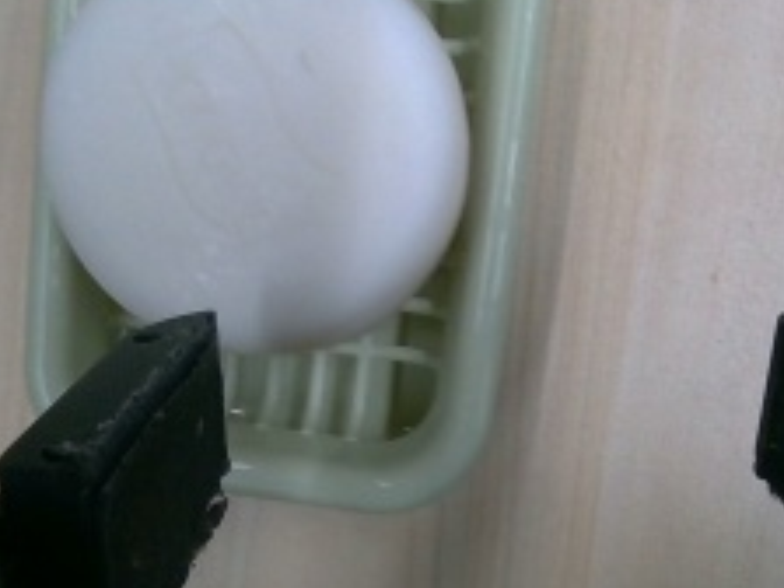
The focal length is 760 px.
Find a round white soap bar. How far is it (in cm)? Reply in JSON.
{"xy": [253, 127], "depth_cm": 10.9}
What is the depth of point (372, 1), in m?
0.109
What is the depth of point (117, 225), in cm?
11.2
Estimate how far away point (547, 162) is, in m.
0.159
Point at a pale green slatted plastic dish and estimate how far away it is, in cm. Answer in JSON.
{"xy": [362, 418], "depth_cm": 14.6}
